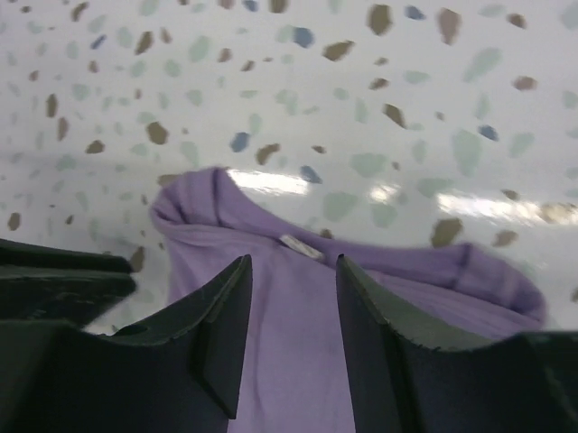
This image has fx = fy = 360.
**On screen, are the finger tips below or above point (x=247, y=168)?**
Below.

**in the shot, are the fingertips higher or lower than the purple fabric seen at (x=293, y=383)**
Higher.

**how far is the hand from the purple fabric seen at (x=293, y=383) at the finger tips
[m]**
Roughly 0.136 m.

